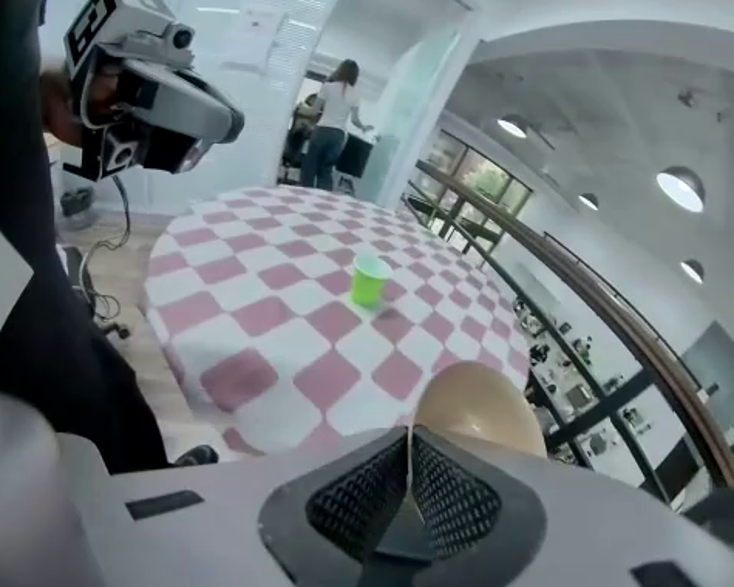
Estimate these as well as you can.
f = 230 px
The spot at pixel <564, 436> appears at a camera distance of 519 millimetres.
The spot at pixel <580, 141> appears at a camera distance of 2935 millimetres.
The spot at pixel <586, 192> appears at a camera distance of 3920 millimetres.
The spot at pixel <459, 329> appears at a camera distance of 486 millimetres.
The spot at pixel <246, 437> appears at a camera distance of 218 millimetres.
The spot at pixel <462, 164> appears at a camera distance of 4807 millimetres.
